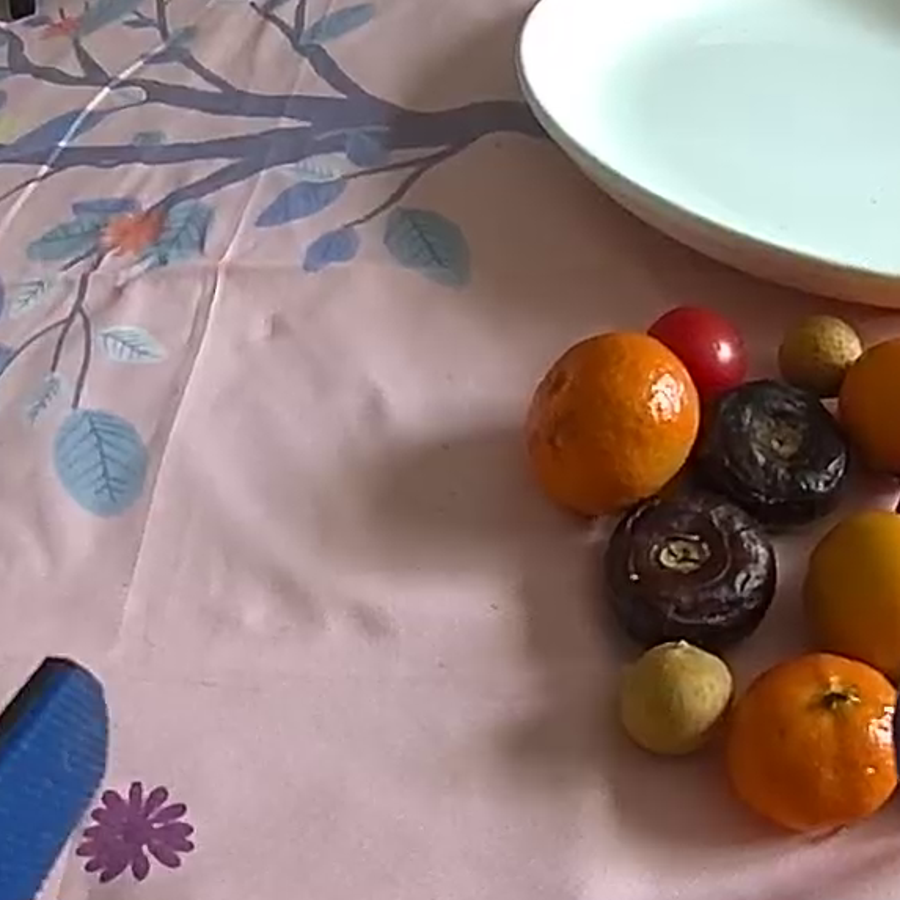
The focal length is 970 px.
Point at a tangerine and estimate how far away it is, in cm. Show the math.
Pixel: (613, 415)
Edge pixels: (543, 490), (676, 358)
Span in pixels = √((676 - 543)² + (490 - 358)²) = 187 px
Actual span ≈ 4.5 cm
Depth = focal length × actual span / span in pixels = 970 × 4.5 / 187 = 23.3 cm
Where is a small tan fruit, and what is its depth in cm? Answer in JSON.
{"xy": [673, 691], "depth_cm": 19.0}
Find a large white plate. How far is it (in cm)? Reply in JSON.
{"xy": [848, 124], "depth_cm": 35.5}
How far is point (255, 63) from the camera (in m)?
0.420
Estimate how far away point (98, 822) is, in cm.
18.7
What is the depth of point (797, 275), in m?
0.268
